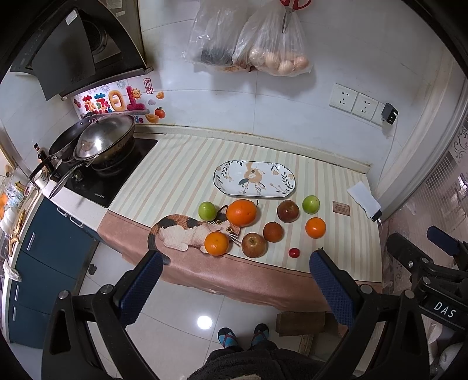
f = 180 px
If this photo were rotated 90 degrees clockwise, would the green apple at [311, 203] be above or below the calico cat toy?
Below
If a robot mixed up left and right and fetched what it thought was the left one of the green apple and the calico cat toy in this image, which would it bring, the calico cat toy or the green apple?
The green apple
